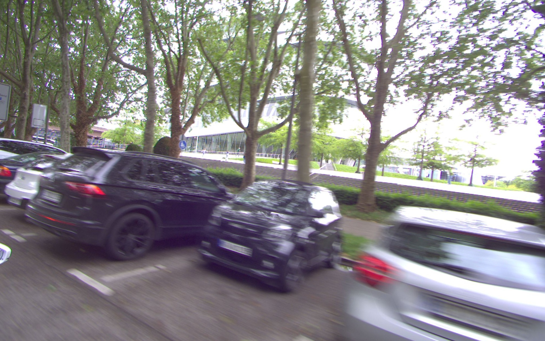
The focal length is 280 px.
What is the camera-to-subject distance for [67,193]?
3.88 metres

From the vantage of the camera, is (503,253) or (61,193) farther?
(61,193)

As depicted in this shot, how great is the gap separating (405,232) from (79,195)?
4049 millimetres

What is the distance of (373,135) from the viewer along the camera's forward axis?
13.0 meters

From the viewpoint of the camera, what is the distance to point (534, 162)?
422 inches

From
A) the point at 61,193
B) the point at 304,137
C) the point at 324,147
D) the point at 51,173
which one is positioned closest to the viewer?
the point at 61,193

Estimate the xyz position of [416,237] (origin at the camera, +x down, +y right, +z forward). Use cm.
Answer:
(51, 128, 251)

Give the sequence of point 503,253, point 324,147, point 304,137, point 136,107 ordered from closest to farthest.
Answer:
point 503,253 < point 304,137 < point 136,107 < point 324,147

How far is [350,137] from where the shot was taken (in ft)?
116

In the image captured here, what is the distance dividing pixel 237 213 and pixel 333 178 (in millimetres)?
23363

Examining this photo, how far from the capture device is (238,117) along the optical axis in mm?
15618

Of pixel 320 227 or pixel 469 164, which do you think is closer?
pixel 320 227

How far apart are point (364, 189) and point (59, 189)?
12.0 meters

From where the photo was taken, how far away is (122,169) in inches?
166

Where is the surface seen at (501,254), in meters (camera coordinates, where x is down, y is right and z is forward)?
(0.58, 1.81, 2.22)

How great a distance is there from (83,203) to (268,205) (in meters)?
2.60

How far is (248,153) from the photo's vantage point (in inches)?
669

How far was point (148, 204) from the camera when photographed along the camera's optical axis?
4367 mm

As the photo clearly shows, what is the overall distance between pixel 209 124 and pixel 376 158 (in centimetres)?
2043

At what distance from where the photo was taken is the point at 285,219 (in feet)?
13.0

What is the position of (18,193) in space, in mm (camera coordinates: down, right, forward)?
(275, -4877, 5348)

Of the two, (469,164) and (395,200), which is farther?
(469,164)

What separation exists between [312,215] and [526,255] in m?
2.60
